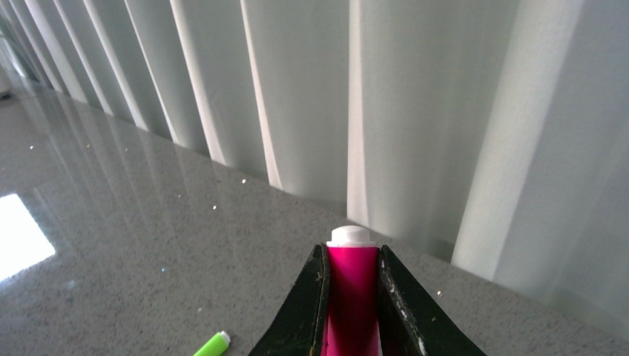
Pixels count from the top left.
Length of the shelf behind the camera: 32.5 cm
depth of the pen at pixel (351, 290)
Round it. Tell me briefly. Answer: Roughly 9 cm from the viewpoint.
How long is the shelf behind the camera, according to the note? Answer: 32.5 cm
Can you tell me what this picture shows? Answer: A black gripper is around a pink object with a white tip, above a speckled grey surface with a green item lying on it and a pale pleated curtain behind.
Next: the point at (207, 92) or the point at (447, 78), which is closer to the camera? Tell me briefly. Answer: I'd say the point at (447, 78).
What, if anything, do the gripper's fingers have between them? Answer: A pink object with a white tip
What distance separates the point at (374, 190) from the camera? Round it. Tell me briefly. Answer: Roughly 40 cm.
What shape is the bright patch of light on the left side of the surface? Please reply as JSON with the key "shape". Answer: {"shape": "four-sided"}
